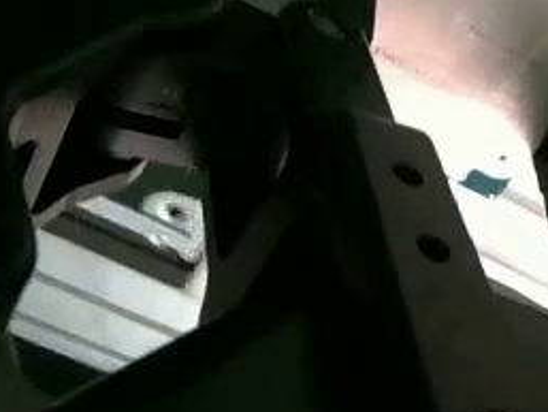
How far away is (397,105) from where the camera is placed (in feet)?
0.48

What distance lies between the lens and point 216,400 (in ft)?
0.22

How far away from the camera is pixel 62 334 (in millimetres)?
558

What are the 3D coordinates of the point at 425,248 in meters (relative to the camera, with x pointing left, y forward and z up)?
(-0.014, 0.080, -0.004)

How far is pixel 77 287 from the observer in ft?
1.73

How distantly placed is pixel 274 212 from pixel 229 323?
0.075 ft

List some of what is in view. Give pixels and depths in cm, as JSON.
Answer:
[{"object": "chip", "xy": [491, 37], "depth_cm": 13.5}]

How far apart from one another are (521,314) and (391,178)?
1.9 centimetres

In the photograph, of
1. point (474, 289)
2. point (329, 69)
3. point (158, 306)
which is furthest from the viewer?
point (158, 306)

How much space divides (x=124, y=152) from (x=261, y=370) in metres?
0.04

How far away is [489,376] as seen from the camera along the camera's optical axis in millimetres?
68

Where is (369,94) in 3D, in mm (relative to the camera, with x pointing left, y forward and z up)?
(-11, 100, 13)

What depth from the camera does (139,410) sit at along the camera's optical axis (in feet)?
0.21

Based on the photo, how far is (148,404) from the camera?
66mm

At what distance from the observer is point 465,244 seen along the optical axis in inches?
3.16

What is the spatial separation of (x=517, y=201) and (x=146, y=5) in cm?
35.4

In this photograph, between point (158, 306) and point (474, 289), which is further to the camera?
point (158, 306)
